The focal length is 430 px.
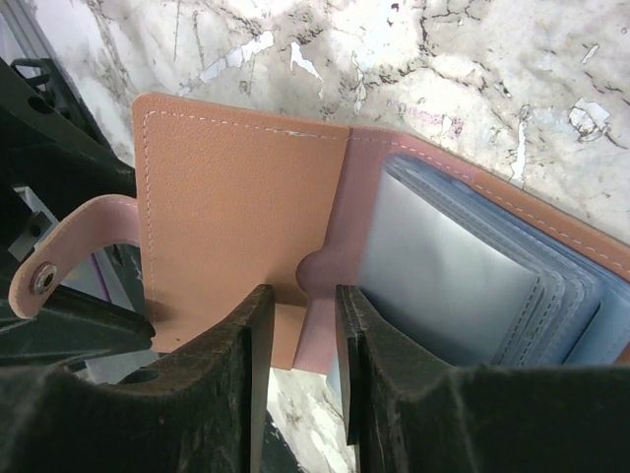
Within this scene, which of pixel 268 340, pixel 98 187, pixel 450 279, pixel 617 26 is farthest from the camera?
pixel 98 187

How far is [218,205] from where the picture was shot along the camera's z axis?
0.129 m

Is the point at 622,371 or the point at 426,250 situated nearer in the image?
the point at 622,371

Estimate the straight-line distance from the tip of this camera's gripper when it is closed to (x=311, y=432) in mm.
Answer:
100

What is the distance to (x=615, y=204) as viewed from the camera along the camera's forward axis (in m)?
0.090

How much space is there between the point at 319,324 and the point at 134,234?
0.236ft

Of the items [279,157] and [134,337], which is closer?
[279,157]

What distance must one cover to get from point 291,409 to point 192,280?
0.365 feet

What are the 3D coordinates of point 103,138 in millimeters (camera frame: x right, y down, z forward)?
(-174, -81, 355)

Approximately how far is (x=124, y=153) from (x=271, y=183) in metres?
0.244

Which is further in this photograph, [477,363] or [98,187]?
[98,187]

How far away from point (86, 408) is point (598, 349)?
96mm

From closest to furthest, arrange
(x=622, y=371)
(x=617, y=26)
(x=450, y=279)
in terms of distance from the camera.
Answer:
(x=622, y=371) < (x=617, y=26) < (x=450, y=279)

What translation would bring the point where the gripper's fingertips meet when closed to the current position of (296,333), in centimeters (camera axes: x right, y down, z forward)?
(-0.4, 1.6, 0.6)

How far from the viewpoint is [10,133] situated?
17.1 centimetres

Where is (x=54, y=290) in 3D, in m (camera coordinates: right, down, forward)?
(-0.085, 0.018, 0.140)

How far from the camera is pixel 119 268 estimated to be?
0.399 metres

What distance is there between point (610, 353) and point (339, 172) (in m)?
0.079

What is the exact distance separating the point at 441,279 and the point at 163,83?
20.5 cm

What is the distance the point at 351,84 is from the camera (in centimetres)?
13.9

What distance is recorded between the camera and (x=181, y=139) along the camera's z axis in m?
0.120

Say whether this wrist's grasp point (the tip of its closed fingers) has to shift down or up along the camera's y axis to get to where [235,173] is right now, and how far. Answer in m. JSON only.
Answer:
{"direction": "up", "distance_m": 0.037}

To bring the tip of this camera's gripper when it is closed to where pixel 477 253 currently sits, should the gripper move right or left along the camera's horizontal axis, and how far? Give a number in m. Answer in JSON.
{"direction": "right", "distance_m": 0.040}

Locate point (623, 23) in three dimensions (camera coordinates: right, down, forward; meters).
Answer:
(0.061, -0.042, 0.082)

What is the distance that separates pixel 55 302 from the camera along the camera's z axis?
0.140 meters

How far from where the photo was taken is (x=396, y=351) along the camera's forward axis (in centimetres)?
8.6

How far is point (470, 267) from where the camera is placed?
0.099 meters
